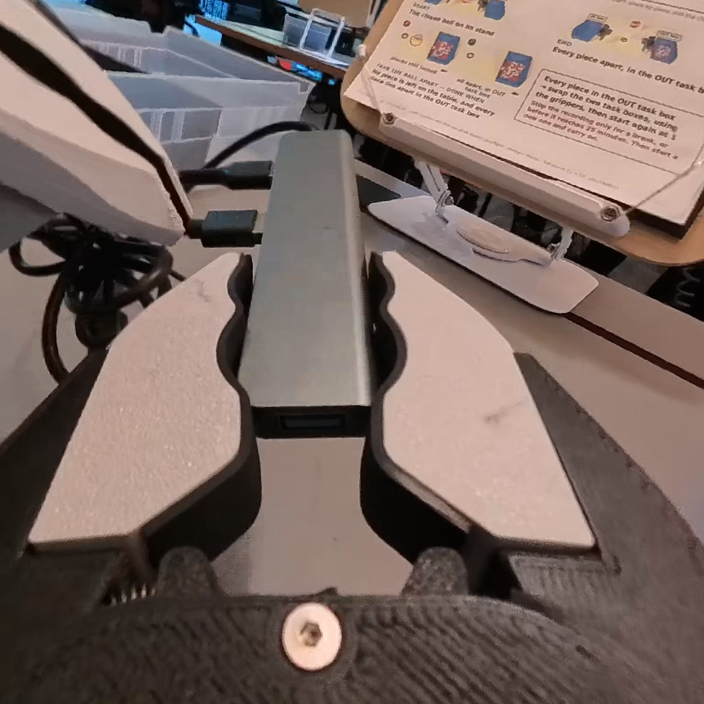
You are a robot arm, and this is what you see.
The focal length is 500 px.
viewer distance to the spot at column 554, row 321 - 17 inches
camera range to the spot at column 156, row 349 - 4 inches
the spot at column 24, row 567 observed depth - 2 inches
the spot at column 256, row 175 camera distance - 6 inches
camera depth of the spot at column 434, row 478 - 3 inches
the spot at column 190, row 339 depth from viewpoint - 4 inches
